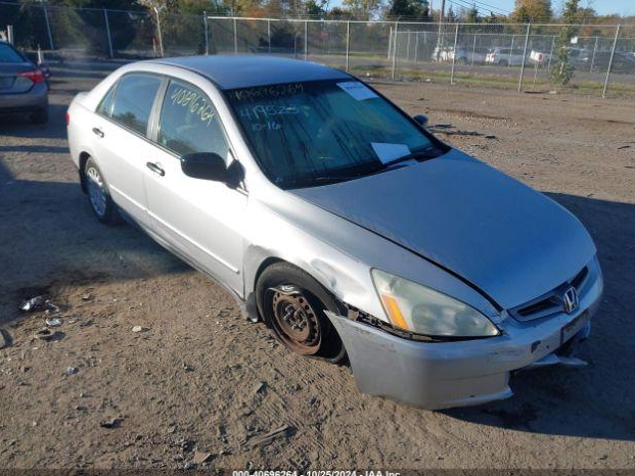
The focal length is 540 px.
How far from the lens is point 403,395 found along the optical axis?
8.67 feet

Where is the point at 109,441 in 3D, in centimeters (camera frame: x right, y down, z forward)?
(-103, 101, 268)

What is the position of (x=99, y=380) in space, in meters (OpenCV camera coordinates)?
(-1.27, 0.83, 3.15)

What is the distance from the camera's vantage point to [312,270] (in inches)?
112

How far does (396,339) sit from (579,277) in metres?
1.18

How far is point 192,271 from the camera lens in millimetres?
4504

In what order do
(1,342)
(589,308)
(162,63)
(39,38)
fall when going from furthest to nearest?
1. (39,38)
2. (162,63)
3. (1,342)
4. (589,308)

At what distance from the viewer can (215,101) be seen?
3651 mm

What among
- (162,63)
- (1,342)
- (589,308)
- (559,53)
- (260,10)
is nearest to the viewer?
(589,308)

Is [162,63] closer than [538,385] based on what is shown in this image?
No

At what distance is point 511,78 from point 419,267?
21.4 metres

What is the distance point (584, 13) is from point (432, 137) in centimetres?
2866

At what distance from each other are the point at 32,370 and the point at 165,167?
161 centimetres

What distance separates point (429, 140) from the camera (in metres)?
4.26

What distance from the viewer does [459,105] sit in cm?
1455

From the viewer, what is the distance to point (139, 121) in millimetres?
4371

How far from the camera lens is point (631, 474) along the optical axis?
8.20 ft

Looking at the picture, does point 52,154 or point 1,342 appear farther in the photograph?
point 52,154

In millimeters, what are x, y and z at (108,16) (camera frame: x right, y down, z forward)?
(-10486, -11131, 27128)

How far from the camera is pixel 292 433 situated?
9.06 feet

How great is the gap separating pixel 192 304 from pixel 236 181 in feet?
3.69

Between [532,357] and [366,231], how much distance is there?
1.02 meters

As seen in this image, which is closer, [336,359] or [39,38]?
[336,359]
